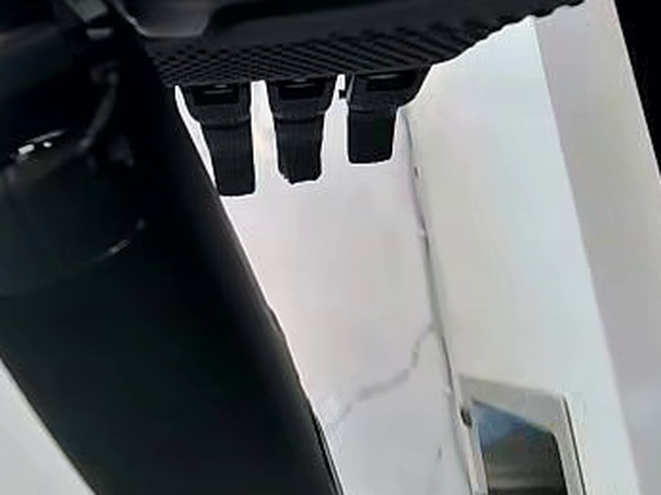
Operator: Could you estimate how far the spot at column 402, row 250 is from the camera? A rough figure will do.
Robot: It's roughly 33 in from the lens.
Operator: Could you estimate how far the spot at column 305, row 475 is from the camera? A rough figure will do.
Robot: It's roughly 3 in from the lens.
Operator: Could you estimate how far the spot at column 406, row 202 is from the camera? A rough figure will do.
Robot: It's roughly 33 in from the lens.
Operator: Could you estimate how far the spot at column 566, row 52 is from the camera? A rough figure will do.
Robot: It's roughly 13 in from the lens.
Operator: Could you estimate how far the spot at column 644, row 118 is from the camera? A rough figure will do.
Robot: It's roughly 12 in from the lens.
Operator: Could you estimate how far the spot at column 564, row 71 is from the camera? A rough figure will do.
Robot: It's roughly 13 in from the lens.
